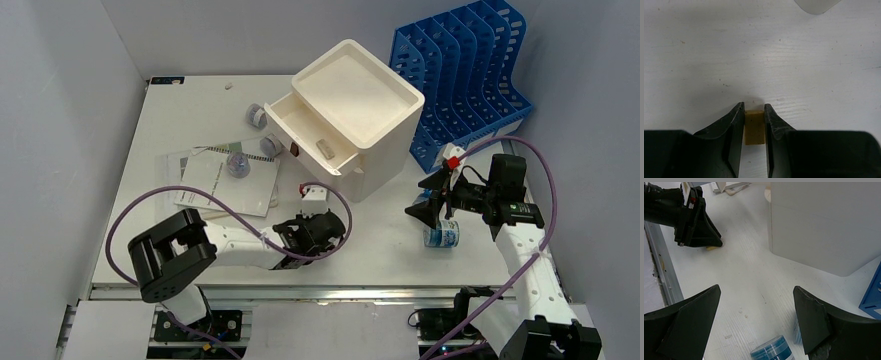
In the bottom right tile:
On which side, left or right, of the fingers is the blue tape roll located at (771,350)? right
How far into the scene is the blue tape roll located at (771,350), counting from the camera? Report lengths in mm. 216
